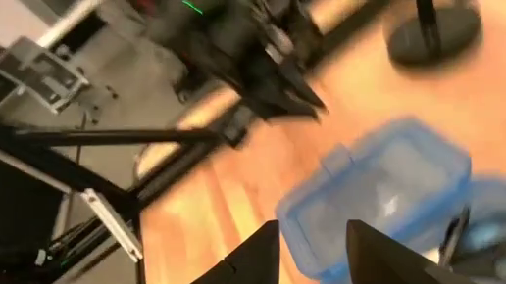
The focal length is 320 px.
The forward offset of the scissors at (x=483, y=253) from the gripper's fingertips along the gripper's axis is 0.144 meters.
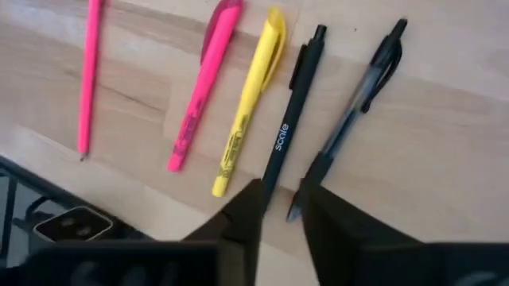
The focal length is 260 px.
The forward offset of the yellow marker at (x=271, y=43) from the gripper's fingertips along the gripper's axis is 0.082 meters.
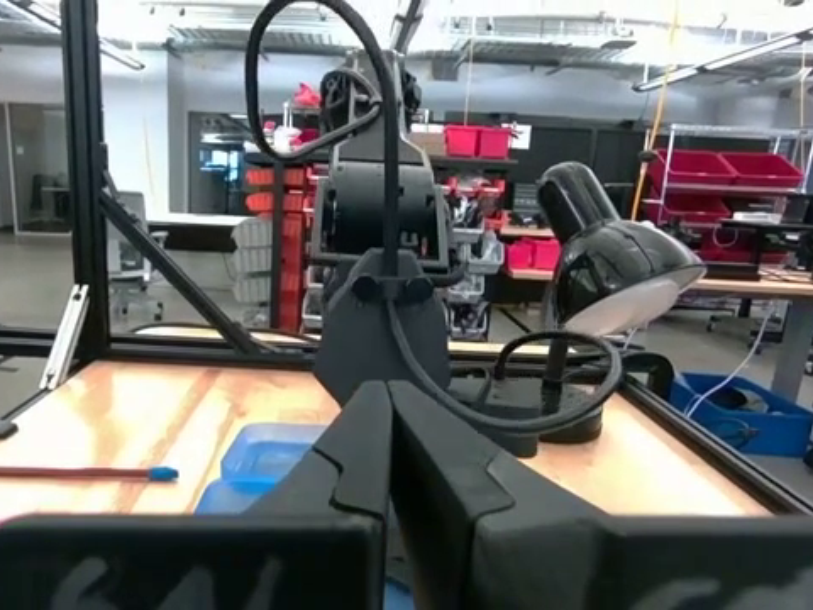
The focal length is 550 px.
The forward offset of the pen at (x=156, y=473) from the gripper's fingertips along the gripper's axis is 0.295 meters.
